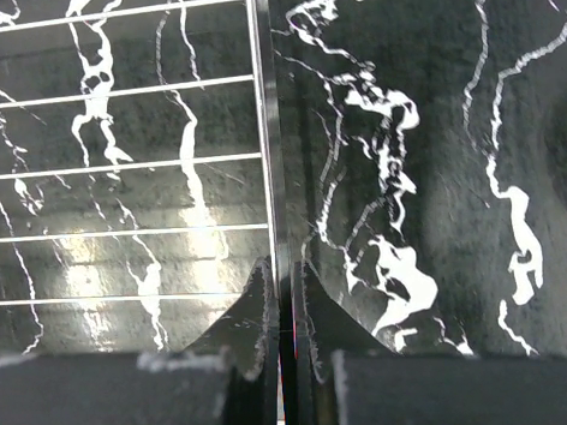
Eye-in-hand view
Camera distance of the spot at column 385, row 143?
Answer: 0.203 m
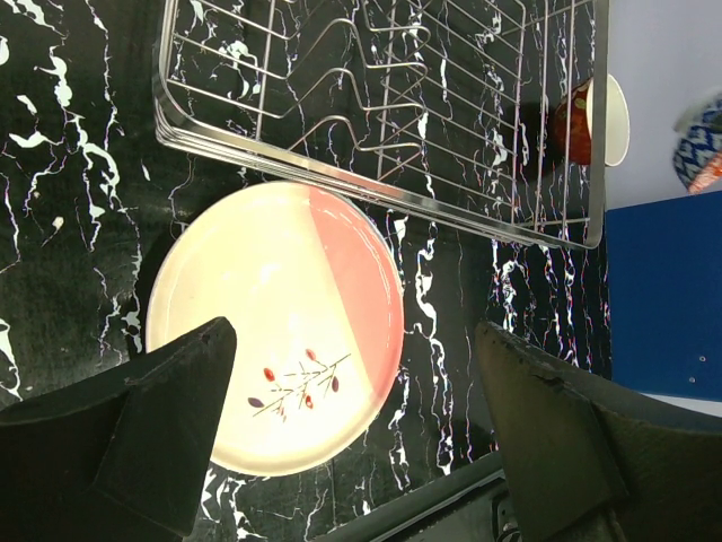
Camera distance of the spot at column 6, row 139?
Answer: 0.242 m
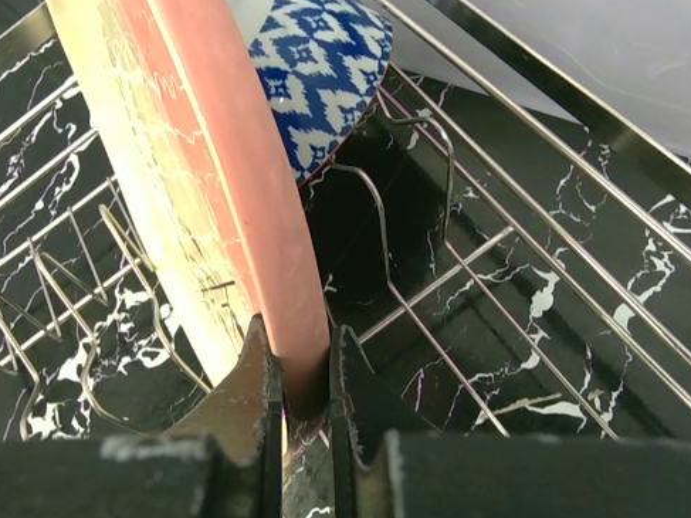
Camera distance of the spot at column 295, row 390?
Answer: 0.117 m
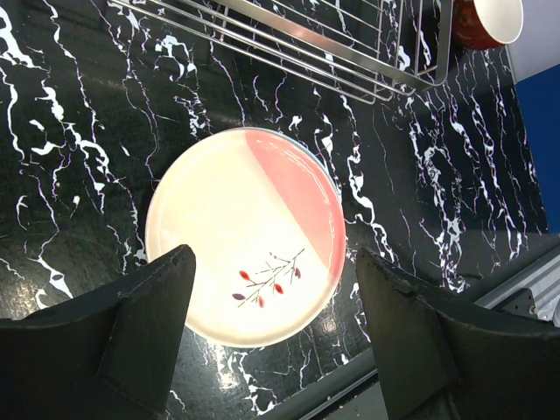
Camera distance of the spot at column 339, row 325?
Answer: 0.398 m
